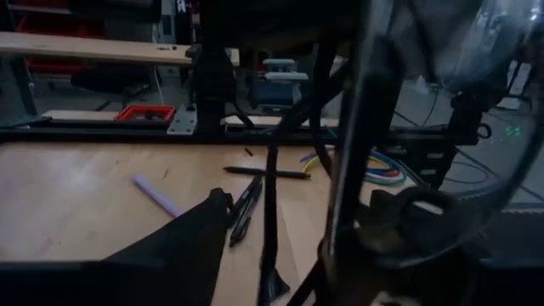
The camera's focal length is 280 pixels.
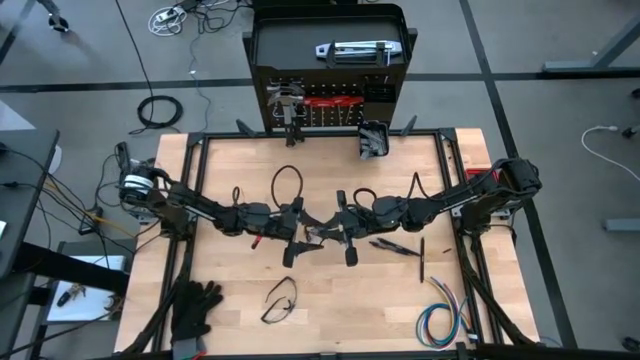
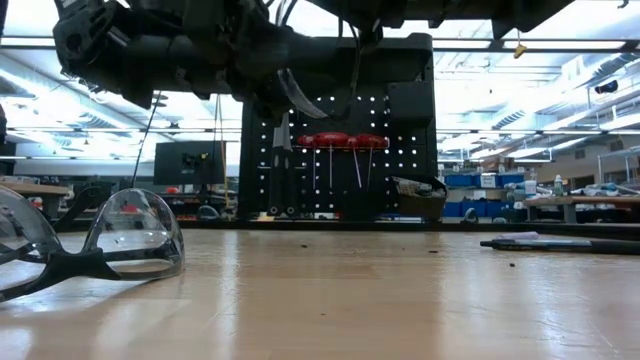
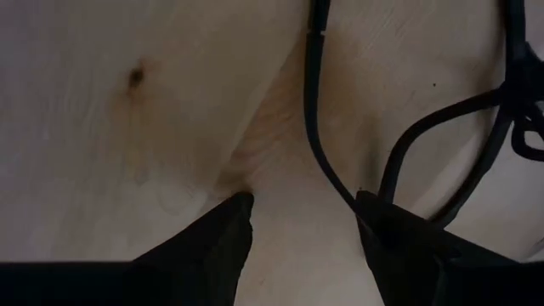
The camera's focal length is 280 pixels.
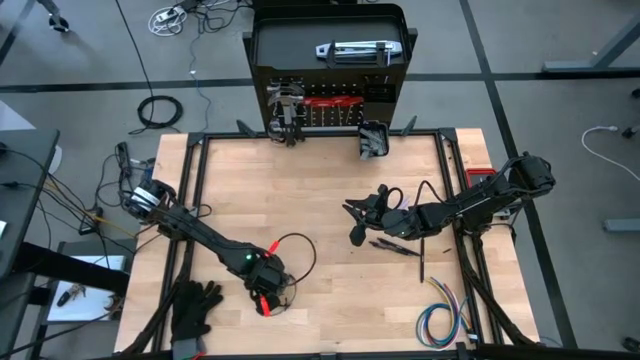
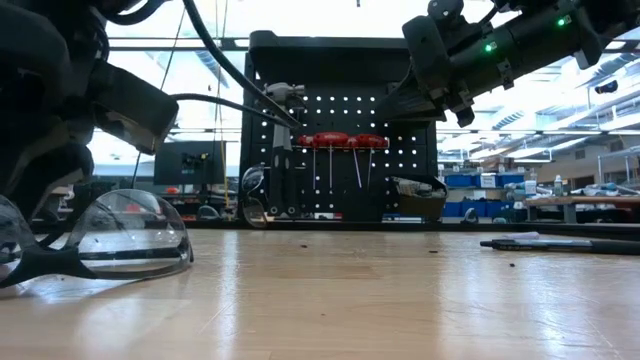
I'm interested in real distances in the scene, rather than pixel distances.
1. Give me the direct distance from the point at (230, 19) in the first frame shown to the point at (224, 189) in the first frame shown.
33.0 centimeters
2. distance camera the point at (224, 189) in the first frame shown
I'd say 41.0 centimeters.
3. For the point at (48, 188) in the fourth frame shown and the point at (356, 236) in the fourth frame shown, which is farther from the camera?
The point at (356, 236) in the fourth frame shown is further away.
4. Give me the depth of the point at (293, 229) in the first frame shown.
Looks like 34.3 centimeters.
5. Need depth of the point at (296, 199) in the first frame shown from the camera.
The camera is 40.2 centimeters from the point at (296, 199) in the first frame shown.
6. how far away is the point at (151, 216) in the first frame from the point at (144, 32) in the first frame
Best guess: 238.2 centimeters.
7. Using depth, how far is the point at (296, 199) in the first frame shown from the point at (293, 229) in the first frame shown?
Roughly 6.6 centimeters.
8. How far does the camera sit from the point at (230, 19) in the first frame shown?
It's roughly 10.1 centimeters from the lens.
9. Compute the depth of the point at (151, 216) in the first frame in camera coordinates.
Around 34.4 centimeters.
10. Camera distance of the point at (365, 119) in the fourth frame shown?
I'd estimate 10.3 centimeters.
